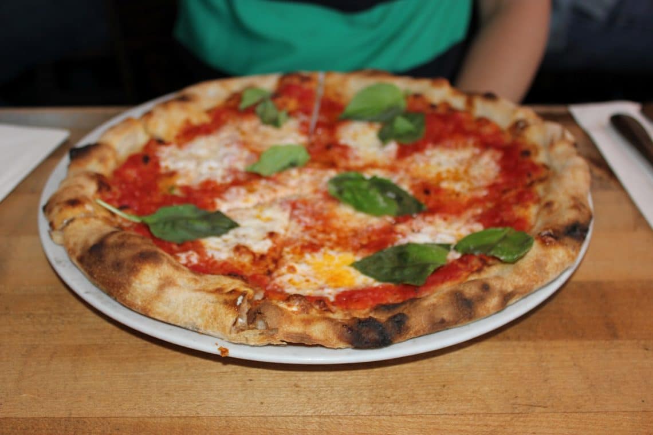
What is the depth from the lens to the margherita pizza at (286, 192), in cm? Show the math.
Opposite edges: (44, 209), (592, 209)
Physical span parallel to the image plane ≈ 32.8 cm
Apparent span = 592 − 44 = 548 px
Focal length ≈ 650 px
Depth = focal length × physical span ÷ apparent span = 650 × 32.8 ÷ 548 = 38.9 cm
